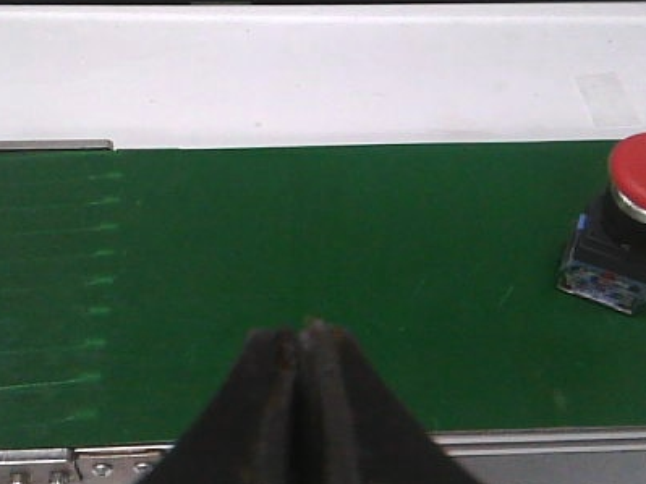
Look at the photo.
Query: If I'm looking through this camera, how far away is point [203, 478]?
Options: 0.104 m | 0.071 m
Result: 0.071 m
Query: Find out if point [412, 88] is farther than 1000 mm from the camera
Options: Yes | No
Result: No
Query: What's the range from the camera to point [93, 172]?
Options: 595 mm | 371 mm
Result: 371 mm
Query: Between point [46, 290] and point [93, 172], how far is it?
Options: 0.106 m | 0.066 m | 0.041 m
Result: 0.066 m
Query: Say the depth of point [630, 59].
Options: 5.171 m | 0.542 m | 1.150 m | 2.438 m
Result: 0.542 m
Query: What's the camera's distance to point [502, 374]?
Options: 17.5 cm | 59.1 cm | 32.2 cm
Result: 32.2 cm
